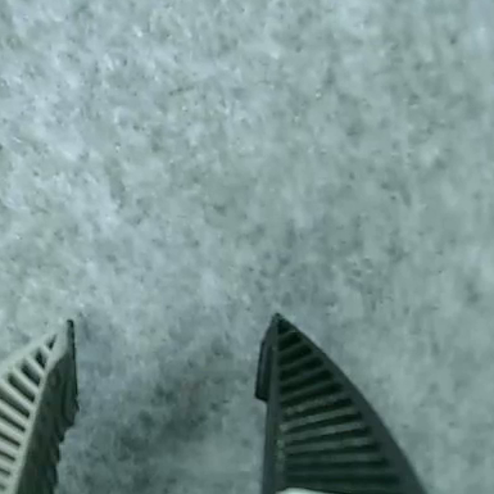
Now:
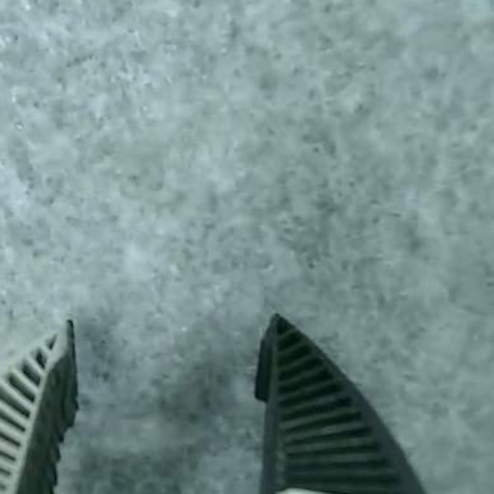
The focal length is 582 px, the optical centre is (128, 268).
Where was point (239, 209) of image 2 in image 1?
[313, 244]
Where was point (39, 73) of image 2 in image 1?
[142, 97]
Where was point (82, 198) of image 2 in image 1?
[167, 219]
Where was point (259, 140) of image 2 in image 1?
[340, 180]
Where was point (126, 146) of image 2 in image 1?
[214, 174]
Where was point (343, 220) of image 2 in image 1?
[408, 262]
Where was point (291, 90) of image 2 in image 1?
[375, 135]
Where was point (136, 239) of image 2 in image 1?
[213, 263]
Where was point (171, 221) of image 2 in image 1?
[247, 249]
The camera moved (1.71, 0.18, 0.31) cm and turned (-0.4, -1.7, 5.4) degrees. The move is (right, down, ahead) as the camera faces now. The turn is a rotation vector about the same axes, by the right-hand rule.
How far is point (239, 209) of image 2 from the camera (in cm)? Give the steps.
Same point in image 1: (313, 244)
Lens distortion: small
With the camera's turn undone = (313, 244) rotated by (0.4, 1.7, -5.4) degrees = (329, 221)
Parallax in x = 329 − 239 = 90 px
Pixels from centre = 329 − 128 = 201 px
Depth = (focal length × move right − pixels from centre × move ahead) / parallax = (582 × 1.71 − 201 × 0.31) / 90 = (995.22 − 62.31) / 90 = 932.91 / 90 = 10.4 cm
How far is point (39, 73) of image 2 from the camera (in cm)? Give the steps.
Same point in image 1: (142, 97)
Lens distortion: small
With the camera's turn undone = (142, 97) rotated by (0.4, 1.7, -5.4) degrees = (143, 91)
Parallax in x = 143 − 39 = 104 px
Pixels from centre = 143 − 128 = 15 px
Depth = (focal length × move right − pixels from centre × move ahead) / parallax = (582 × 1.71 − 15 × 0.31) / 104 = (995.22 − 4.65) / 104 = 990.57 / 104 = 9.5 cm
